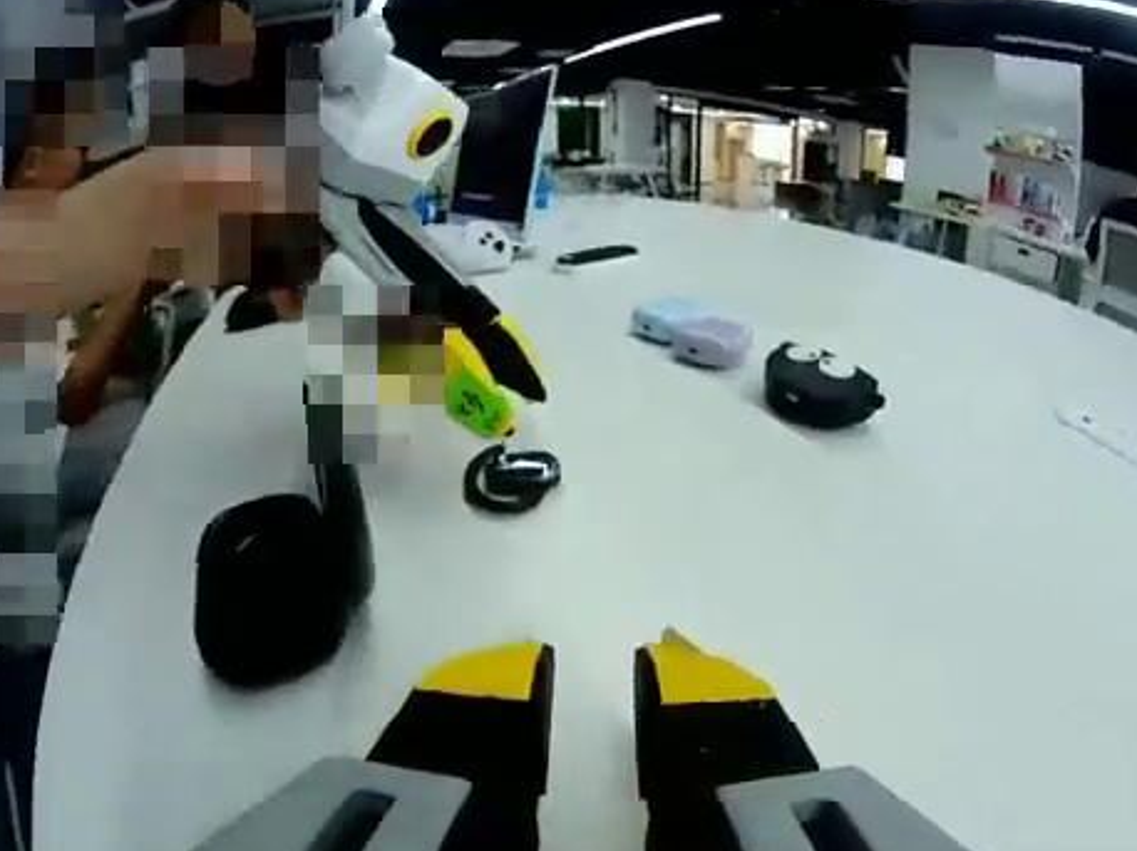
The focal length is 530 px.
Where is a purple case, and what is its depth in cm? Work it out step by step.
Location: (706, 341)
Opposite edges: (674, 343), (750, 343)
Size in the image = 750 - 674 = 76 px
Actual size ≈ 5.2 cm
Distance from the camera = focal length × actual size / size in the image = 530 × 5.2 / 76 = 36.3 cm
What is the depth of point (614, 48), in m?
4.66
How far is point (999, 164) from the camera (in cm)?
251.7
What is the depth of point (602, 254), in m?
0.62
